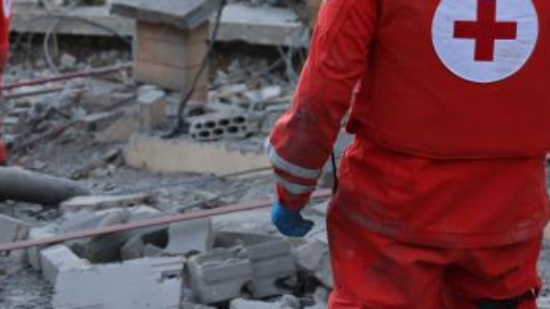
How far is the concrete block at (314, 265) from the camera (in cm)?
522.7
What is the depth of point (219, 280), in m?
5.027
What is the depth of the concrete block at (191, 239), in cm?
561.7
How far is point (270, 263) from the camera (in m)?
5.188
